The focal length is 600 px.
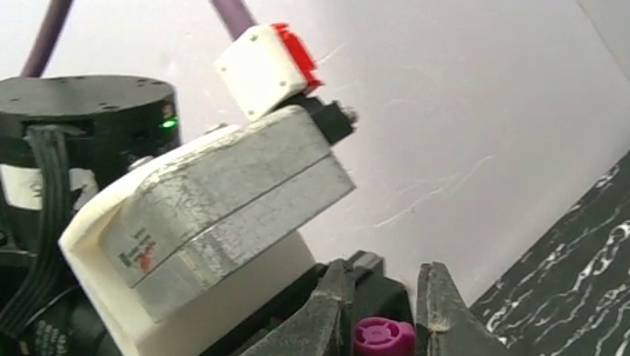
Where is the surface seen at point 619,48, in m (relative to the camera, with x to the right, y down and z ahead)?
(0.379, -0.163, 0.701)

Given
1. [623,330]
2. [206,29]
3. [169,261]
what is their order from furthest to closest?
1. [206,29]
2. [623,330]
3. [169,261]

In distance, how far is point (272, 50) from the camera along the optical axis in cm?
15.1

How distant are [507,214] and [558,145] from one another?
0.361 ft

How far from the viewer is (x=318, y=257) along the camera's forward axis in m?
0.676

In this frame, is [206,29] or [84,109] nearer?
[84,109]

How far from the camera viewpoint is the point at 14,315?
22.2 cm

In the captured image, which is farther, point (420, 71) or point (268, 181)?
point (420, 71)

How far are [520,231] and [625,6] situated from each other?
288 millimetres

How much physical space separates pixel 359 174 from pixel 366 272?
19.79 inches

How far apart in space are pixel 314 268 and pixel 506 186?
0.576m

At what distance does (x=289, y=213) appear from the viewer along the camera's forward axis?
0.122 m

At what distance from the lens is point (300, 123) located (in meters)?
0.132

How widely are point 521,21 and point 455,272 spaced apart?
0.312 metres

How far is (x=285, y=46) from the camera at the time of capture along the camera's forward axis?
15.4 centimetres

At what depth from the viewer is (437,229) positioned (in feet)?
2.283

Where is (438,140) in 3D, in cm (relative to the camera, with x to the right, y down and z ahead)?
(14.5, -4.4, 68.8)

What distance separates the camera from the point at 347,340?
9.9 centimetres

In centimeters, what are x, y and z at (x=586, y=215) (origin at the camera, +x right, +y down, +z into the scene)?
(31.0, 4.3, 64.4)

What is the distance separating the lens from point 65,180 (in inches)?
7.47

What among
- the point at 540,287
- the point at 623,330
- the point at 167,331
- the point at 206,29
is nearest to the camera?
the point at 167,331

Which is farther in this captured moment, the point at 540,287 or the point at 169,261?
the point at 540,287

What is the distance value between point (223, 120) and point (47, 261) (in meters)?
0.452
